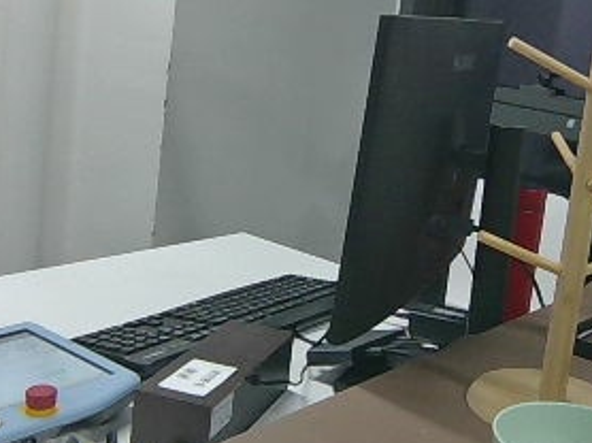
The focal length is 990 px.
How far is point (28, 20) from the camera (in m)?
2.527
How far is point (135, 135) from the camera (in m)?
2.452
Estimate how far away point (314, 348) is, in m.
1.219
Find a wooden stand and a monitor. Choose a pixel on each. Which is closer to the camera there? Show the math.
Wooden stand: pixel (499, 388), depth ≈ 94.8 cm
Monitor: pixel (433, 79), depth ≈ 105.7 cm
Depths: 94.8 < 105.7
Closer to the camera: wooden stand
